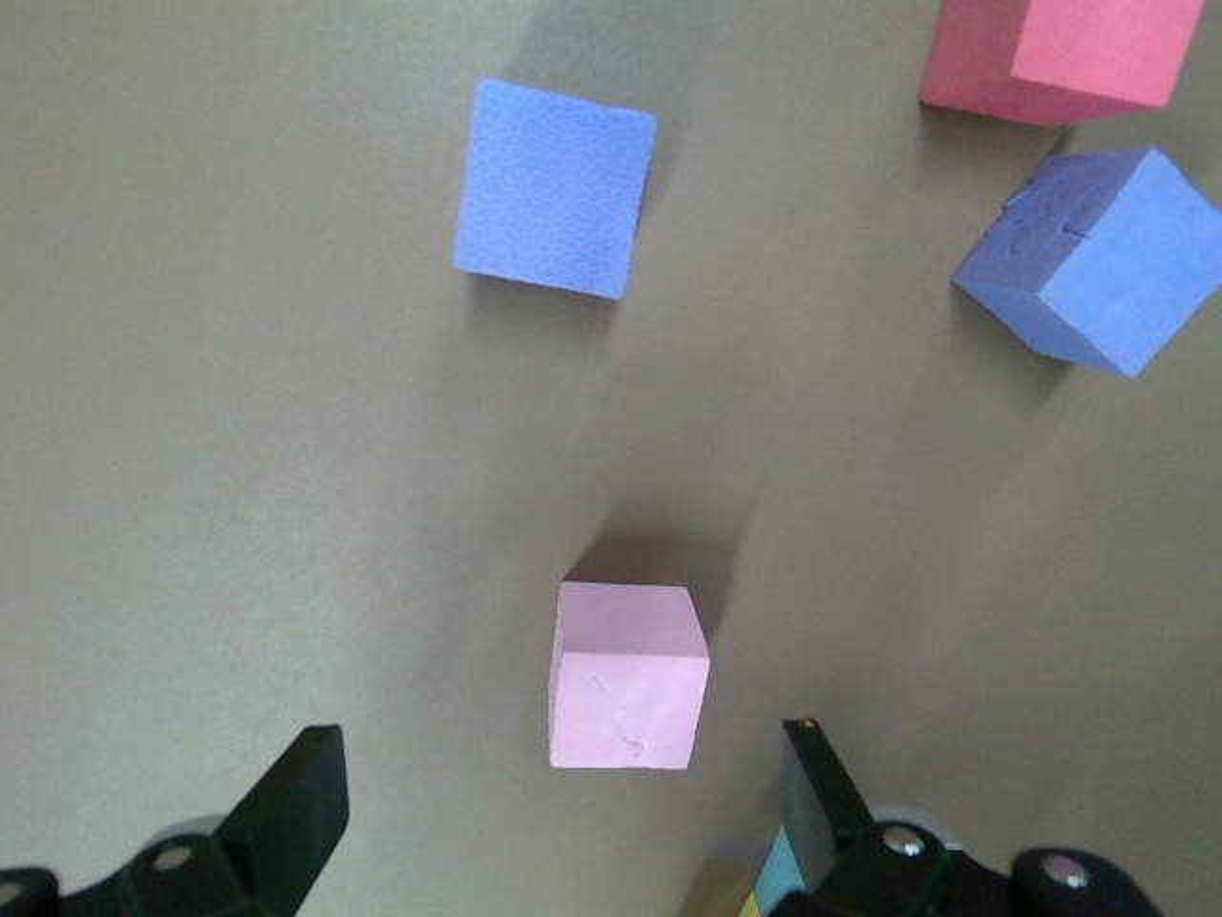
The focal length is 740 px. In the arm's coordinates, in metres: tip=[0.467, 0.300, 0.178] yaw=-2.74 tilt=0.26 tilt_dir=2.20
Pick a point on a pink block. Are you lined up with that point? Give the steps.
Pink block: at (631, 679)
Spot straight below the gripper: (562, 447)
Error right in the picture ≈ 0.026 m
Error up in the picture ≈ -0.082 m
Picture right, in the arm's axes = (cos(yaw), sin(yaw)) = (cos(-2.74), sin(-2.74)) = (-0.920, -0.391)
Picture up, in the arm's axes = (-sin(yaw), cos(yaw)) = (0.391, -0.920)
Move = error right × picture right + error up × picture up = 0.026 × (-0.920, -0.391) + (-0.082) × (0.391, -0.920) = (-0.056, 0.065) m
Goal = tip + move = (0.467, 0.300) + (-0.056, 0.065) = (0.411, 0.365) m
Length of the move = √((-0.056)² + 0.065²) = 0.086 m
Lined up (within 0.02 m)? 0.086 ≥ 0.02, so no
